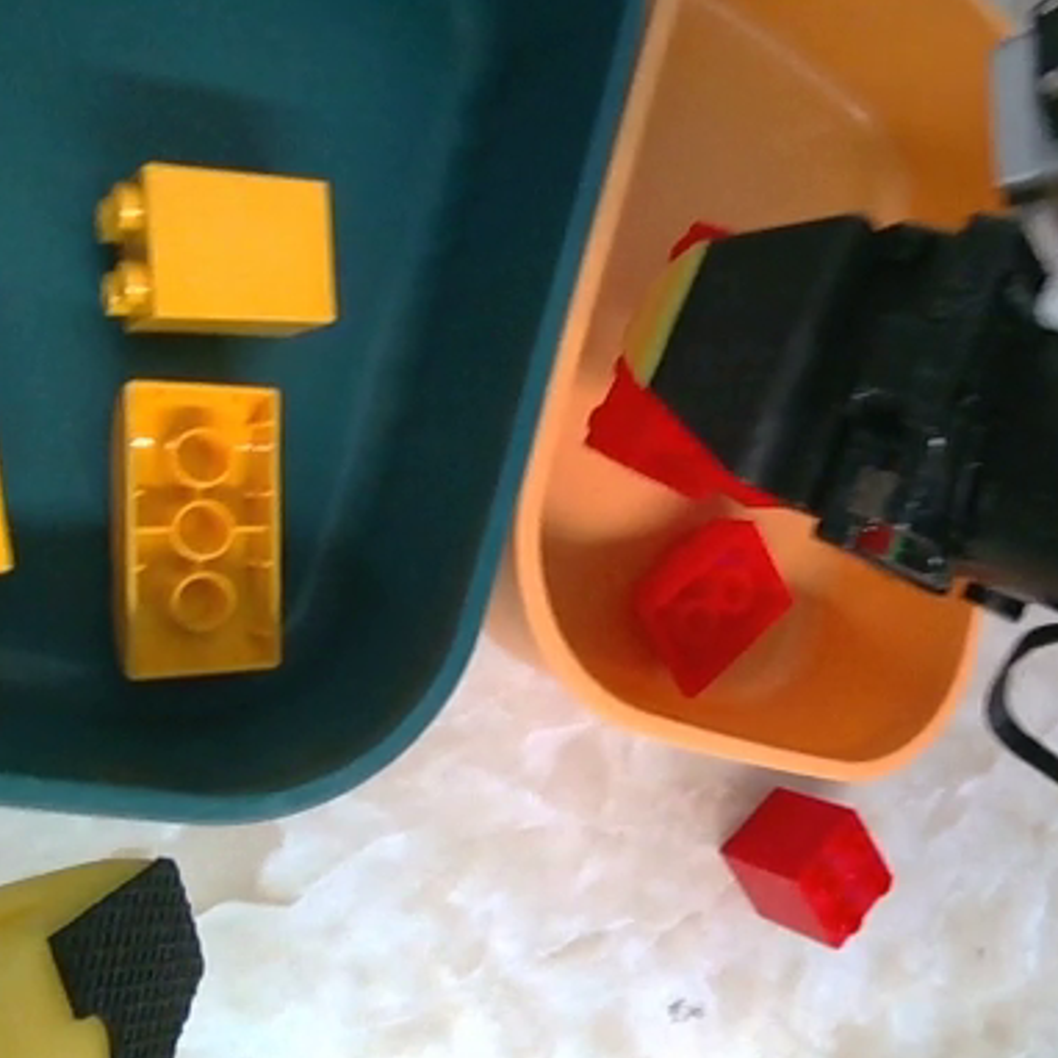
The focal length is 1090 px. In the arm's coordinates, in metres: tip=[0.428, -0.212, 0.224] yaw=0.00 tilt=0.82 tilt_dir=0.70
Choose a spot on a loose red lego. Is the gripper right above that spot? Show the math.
Loose red lego: pixel (810, 862)
Where the gripper would land: (157, 700)
Gap right in the picture ≈ 0.181 m
Gap up in the picture ≈ -0.061 m
Picture right, in the arm's axes = (cos(yaw), sin(yaw)) = (cos(0.00), sin(0.00)) = (1.000, 0.000)
Picture up, in the arm's axes = (-sin(yaw), cos(yaw)) = (0.000, 1.000)
Move = gap right · picture right + gap up · picture up = 0.181 · (1.000, 0.000) + (-0.061) · (0.000, 1.000) = (0.181, -0.061) m
New position = tip + move = (0.428, -0.212) + (0.181, -0.061) = (0.609, -0.273) m
Length of the move = √(0.181² + (-0.061)²) = 0.191 m
Lined up (within 0.02 m)? 0.191 ≥ 0.02, so no
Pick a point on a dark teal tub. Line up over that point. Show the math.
Dark teal tub: pixel (422, 685)
Where the gripper would land: (157, 700)
Gap right in the picture ≈ 0.040 m
Gap up in the picture ≈ 0.005 m
Picture right, in the arm's axes = (cos(yaw), sin(yaw)) = (cos(0.00), sin(0.00)) = (1.000, 0.000)
Picture up, in the arm's axes = (-sin(yaw), cos(yaw)) = (0.000, 1.000)
Move = gap right · picture right + gap up · picture up = 0.040 · (1.000, 0.000) + 0.005 · (0.000, 1.000) = (0.040, 0.005) m
New position = tip + move = (0.428, -0.212) + (0.040, 0.005) = (0.468, -0.207) m
Length of the move = √(0.040² + 0.005²) = 0.040 m
Lined up to begin with (within 0.02 m)? 0.040 ≥ 0.02, so no
